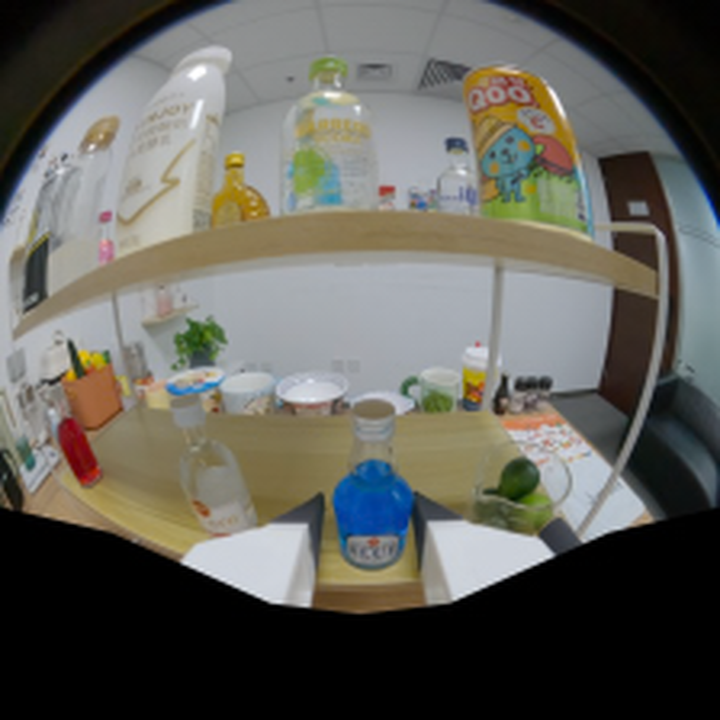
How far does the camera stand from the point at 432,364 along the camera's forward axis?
2.035 meters

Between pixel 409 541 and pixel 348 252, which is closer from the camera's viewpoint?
pixel 348 252

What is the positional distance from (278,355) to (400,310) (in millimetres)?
940

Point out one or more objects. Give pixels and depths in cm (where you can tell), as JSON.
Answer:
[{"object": "shelf", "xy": [355, 242], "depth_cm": 6.6}, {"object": "clear bottle", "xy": [210, 480]}, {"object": "blue bottle", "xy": [371, 512], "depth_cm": 11.3}]

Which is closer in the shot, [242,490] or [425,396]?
[242,490]

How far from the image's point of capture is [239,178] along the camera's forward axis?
0.174m

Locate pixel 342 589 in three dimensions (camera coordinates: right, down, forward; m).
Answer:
(-0.010, 0.131, 0.120)

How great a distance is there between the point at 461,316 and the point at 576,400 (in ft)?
5.077

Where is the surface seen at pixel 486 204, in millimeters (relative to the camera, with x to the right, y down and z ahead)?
(52, -65, 93)

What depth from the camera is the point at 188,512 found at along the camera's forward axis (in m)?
0.157

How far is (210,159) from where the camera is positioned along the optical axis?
0.094 m

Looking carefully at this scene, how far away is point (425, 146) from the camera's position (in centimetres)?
151.9

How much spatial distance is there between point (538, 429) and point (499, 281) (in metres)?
0.426

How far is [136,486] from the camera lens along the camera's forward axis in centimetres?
16.7

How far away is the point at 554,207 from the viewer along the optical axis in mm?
69

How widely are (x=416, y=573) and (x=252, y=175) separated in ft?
7.315

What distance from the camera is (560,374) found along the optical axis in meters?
2.076

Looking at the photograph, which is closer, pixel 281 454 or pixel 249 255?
pixel 249 255
